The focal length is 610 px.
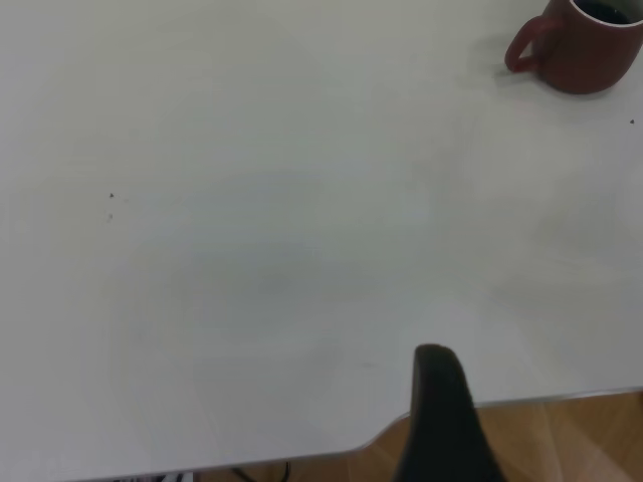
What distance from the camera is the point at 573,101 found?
0.587m

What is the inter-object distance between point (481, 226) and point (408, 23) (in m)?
0.240

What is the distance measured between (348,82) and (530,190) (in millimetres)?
200

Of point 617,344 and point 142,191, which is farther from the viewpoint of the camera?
point 142,191

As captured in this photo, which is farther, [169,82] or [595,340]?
[169,82]

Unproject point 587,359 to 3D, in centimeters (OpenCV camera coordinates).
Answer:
(19.8, 8.6, 47.5)

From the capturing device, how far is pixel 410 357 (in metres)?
0.475

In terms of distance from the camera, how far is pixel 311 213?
53.1cm

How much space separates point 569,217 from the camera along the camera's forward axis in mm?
531

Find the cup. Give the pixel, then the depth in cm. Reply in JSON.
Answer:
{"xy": [588, 50], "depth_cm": 53.0}

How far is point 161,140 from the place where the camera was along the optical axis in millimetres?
563

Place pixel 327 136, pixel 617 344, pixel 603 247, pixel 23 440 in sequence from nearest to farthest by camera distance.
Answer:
pixel 23 440
pixel 617 344
pixel 603 247
pixel 327 136

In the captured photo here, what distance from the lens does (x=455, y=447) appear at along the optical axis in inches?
3.48

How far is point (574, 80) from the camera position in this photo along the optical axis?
1.862 feet

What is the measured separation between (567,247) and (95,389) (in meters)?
0.391

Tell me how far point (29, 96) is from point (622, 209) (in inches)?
21.51

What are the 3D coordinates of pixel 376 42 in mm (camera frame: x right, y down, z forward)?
(48, -206, 619)

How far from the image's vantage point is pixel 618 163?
55.6cm
